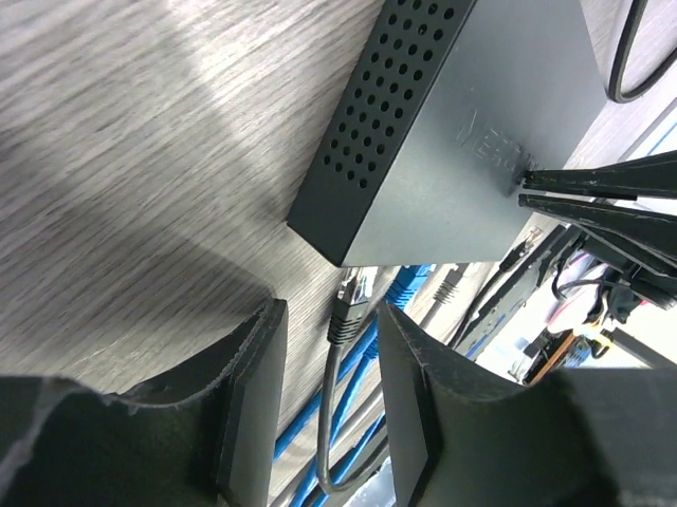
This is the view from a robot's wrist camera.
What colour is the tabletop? The tabletop is a greyish wood-grain colour.
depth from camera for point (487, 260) About 21.8 centimetres
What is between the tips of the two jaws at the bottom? It is a network cable connector, with its cable running downward.
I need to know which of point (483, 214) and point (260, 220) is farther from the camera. Point (483, 214)
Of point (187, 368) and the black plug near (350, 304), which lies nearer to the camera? Point (187, 368)
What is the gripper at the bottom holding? Nothing that can be seen.
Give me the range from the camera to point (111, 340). About 10.8 centimetres
